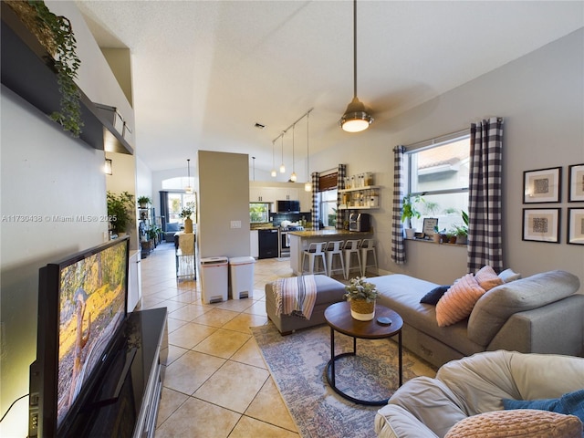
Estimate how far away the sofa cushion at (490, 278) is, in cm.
184.0
